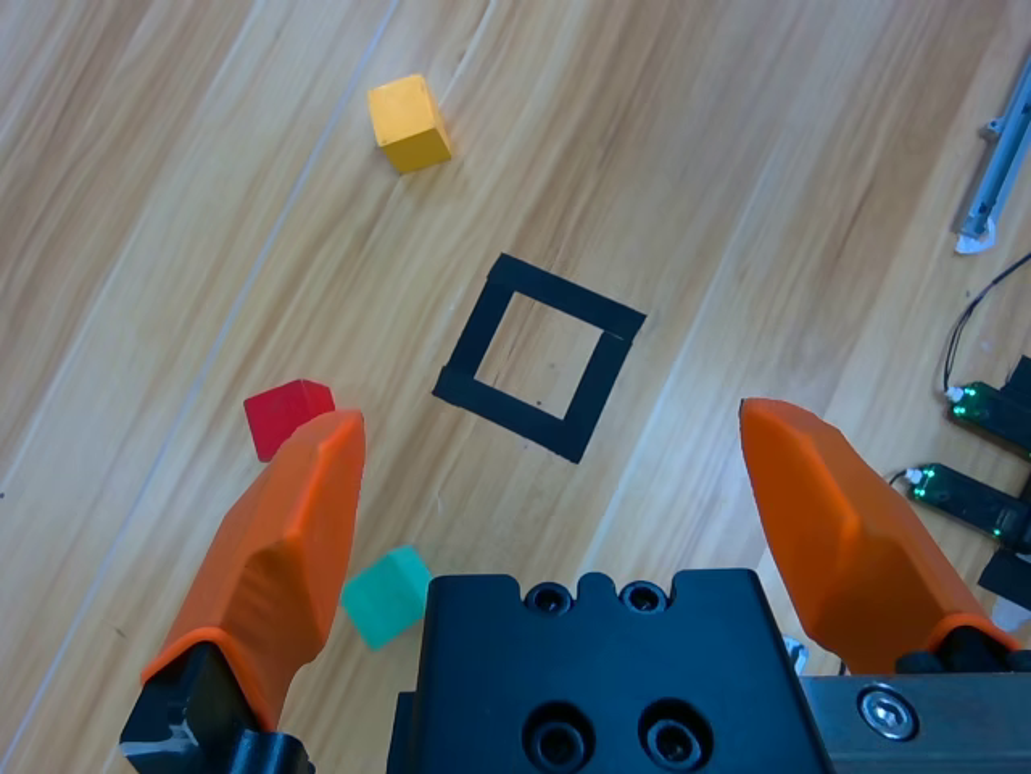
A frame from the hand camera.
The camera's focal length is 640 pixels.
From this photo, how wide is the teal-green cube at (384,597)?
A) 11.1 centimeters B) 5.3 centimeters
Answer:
B
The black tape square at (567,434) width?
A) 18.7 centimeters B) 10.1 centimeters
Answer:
B
